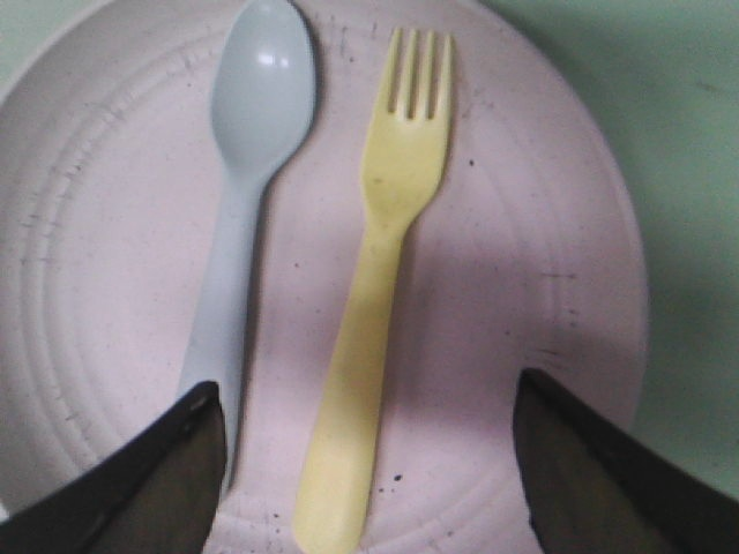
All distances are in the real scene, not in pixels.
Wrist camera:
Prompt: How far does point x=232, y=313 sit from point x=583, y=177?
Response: Approx. 4.3 in

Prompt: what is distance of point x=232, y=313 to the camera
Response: Approx. 6.9 in

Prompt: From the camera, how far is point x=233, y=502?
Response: Approx. 7.1 in

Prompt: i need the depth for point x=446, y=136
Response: Approx. 6.7 in

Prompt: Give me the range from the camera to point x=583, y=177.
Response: Approx. 6.3 in

